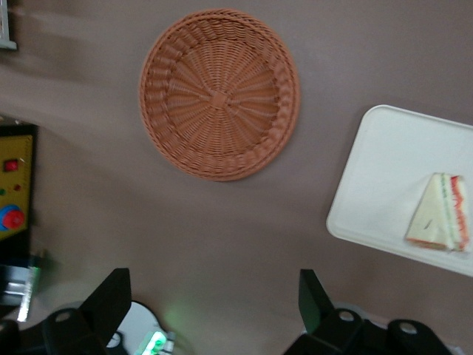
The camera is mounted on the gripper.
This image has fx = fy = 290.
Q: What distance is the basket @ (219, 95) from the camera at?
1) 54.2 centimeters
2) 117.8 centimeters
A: 1) 54.2 centimeters
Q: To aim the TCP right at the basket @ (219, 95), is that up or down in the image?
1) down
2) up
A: 2) up
